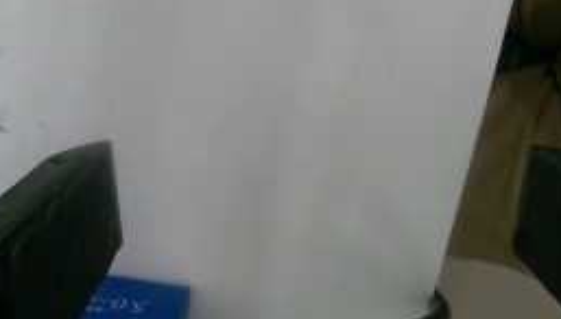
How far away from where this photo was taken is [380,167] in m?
0.264

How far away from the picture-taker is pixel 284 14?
0.244 metres

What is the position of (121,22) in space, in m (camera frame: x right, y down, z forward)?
(-0.083, -0.071, 0.242)

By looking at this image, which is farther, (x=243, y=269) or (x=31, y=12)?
(x=243, y=269)

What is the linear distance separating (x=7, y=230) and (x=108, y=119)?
198 millimetres

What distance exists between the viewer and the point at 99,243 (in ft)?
0.299

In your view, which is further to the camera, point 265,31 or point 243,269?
point 243,269

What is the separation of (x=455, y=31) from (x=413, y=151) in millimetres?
67

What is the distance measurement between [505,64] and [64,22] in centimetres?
37.2

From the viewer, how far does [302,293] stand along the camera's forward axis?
0.280 meters

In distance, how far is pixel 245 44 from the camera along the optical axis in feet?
0.809

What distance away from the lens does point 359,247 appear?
0.274m

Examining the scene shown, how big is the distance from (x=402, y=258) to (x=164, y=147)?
14.9cm

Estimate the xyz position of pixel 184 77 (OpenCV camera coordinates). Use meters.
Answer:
(-0.051, -0.044, 0.250)

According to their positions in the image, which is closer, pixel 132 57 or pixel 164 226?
pixel 132 57

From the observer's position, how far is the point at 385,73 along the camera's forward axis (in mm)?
252

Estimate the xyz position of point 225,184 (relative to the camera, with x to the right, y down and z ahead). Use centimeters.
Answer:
(-3.0, 1.4, 26.4)

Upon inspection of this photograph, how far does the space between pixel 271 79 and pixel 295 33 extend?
1.07 inches

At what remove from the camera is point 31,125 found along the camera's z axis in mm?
253

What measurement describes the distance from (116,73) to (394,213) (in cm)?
17.0

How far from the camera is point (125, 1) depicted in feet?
0.786
